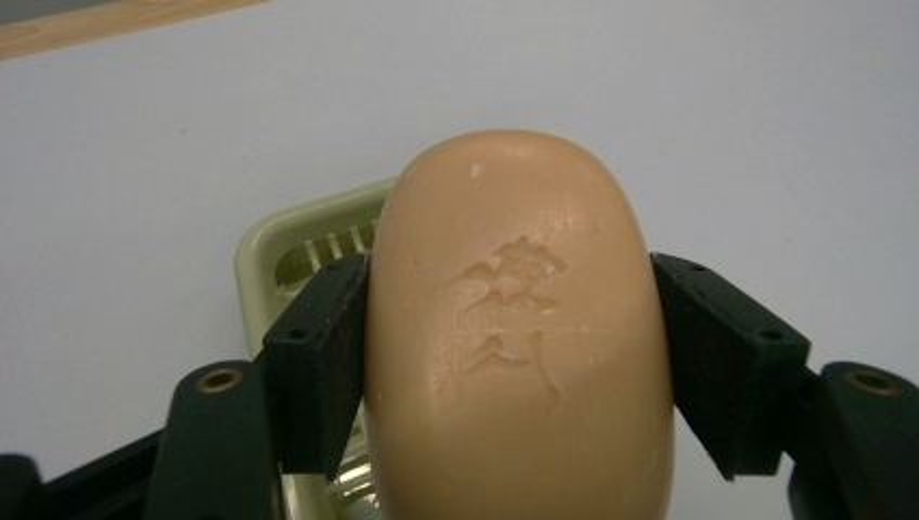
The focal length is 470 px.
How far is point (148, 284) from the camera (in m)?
0.19
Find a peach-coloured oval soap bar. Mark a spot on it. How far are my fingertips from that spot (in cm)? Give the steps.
Where the fingertips would meet: pixel (499, 291), depth ≈ 11.4 cm
Peach-coloured oval soap bar: pixel (519, 373), depth ≈ 7.1 cm
Ahead = object depth − fingertip depth = 7.1 − 11.4 = -4.3 cm
Right of the fingertips ≈ -0.1 cm
Down from the fingertips ≈ 1.0 cm
Straight-line distance = √(ahead² + right² + down²) = √((-4.3)² + (-0.1)² + 1.0²) = 4.4 cm
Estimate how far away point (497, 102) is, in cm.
24.6
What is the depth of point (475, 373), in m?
0.07
